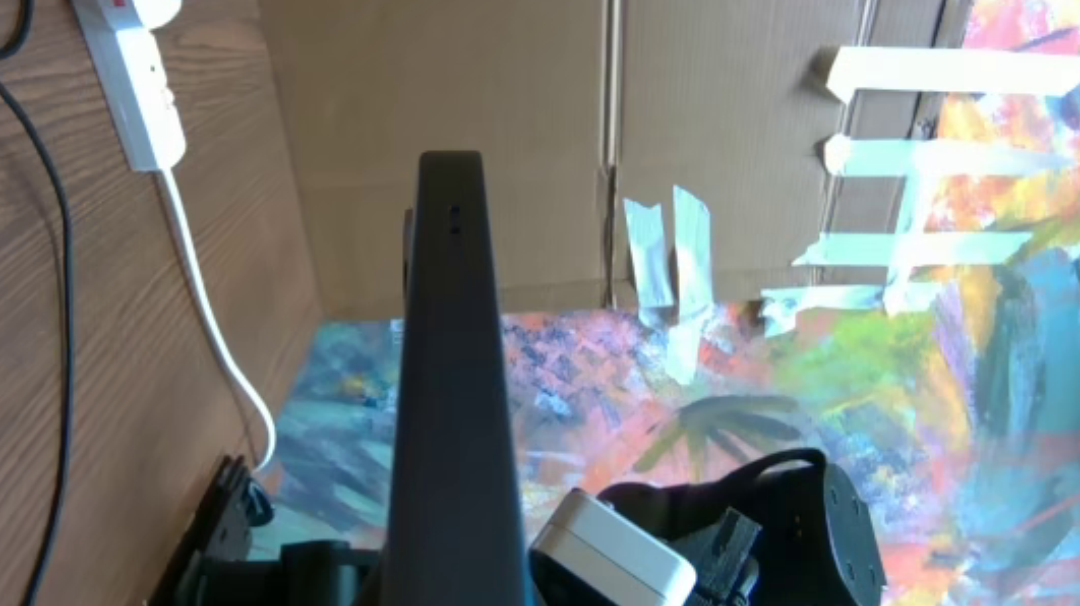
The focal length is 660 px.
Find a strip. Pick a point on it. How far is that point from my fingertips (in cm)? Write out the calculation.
Where the fingertips would meet: pixel (454, 574), depth ~ 9.5 cm
Strip: pixel (859, 157), depth ~ 88.3 cm
Forward = object depth - fingertip depth = 88.3 - 9.5 = 78.8 cm
Right of the fingertips ~ 53.6 cm
Down from the fingertips ~ -28.0 cm
Total distance = sqrt(forward**2 + right**2 + down**2) = sqrt(78.8**2 + 53.6**2 + (-28.0)**2) = 99.3 cm
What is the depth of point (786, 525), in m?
0.248
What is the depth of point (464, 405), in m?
0.085
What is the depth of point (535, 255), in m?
0.965
